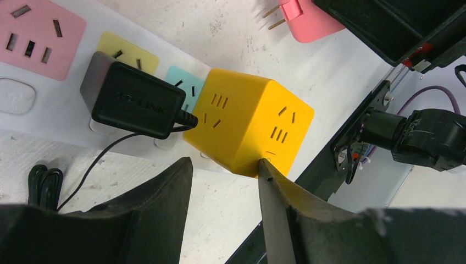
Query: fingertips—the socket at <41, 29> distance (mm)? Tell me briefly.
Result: That's about 114 millimeters.
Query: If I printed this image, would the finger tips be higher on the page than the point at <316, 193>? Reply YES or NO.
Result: YES.
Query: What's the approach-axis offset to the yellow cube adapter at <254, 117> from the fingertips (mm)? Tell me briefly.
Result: About 11 millimeters.
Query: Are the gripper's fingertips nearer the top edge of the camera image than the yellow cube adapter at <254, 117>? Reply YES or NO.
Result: NO.
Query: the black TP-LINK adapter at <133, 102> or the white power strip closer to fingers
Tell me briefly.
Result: The black TP-LINK adapter.
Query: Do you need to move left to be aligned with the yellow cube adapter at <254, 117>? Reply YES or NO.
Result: NO
